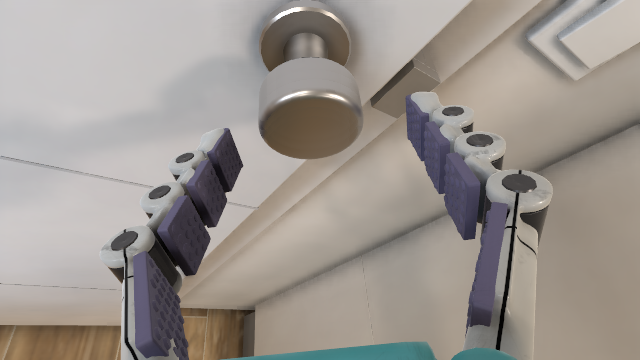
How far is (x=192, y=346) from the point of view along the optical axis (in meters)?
0.972

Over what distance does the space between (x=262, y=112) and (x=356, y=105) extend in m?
0.040

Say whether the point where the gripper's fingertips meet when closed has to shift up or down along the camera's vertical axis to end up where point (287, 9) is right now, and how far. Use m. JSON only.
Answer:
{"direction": "up", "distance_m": 0.066}

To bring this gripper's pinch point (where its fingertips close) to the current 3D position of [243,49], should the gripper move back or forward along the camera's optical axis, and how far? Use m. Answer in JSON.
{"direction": "forward", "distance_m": 0.031}

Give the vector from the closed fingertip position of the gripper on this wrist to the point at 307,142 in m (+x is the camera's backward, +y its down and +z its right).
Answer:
(-0.005, -0.002, -0.005)

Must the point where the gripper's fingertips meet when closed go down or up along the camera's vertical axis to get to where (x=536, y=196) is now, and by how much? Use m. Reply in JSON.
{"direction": "down", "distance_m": 0.020}

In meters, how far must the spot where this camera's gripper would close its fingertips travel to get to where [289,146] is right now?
0.015

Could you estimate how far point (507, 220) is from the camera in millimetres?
77

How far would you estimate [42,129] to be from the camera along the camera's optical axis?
222mm

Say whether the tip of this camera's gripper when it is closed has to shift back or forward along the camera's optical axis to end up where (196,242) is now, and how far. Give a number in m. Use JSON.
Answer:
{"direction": "back", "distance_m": 0.034}

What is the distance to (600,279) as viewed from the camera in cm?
34.8

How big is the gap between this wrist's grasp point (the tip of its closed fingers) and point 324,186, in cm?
27.7

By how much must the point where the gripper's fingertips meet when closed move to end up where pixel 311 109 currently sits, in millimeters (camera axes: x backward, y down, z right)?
(14, -13, -3)

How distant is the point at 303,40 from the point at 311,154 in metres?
0.057

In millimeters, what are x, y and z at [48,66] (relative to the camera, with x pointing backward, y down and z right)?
(-180, -63, -150)

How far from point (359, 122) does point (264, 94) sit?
43 mm

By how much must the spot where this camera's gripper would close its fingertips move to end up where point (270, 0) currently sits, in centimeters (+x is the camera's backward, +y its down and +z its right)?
(-0.9, -7.1, -2.3)

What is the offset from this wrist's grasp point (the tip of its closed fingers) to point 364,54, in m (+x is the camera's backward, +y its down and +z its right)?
(-0.040, -0.057, 0.026)

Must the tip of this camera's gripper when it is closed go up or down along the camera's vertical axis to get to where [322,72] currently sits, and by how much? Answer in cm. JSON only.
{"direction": "up", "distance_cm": 2.8}

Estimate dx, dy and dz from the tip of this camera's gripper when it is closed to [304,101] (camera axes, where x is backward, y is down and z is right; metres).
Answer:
(0.018, -0.015, -0.006)
